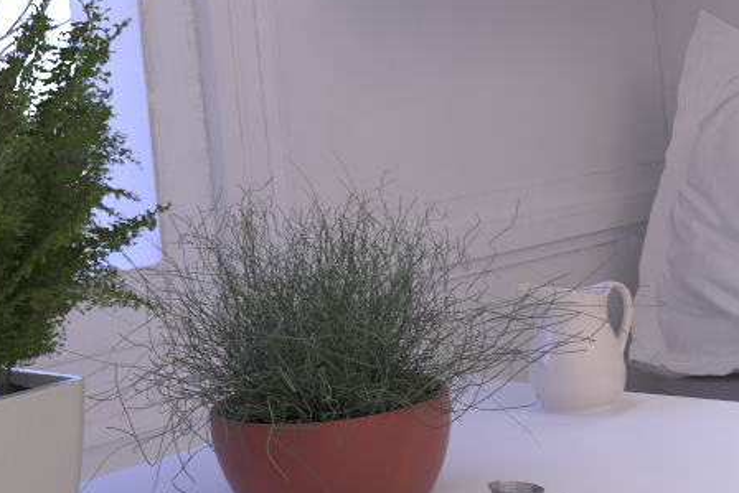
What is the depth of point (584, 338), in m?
1.715
